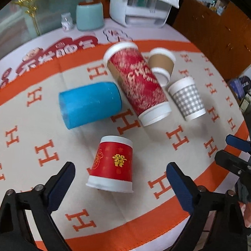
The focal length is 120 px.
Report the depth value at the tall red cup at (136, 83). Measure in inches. 7.8 inches.
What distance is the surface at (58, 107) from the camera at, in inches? 9.0 inches.
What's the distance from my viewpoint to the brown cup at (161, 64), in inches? 9.5 inches.
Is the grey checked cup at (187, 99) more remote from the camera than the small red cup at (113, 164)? Yes.
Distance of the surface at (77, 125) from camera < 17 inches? Yes.
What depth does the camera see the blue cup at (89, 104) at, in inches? 7.1 inches.
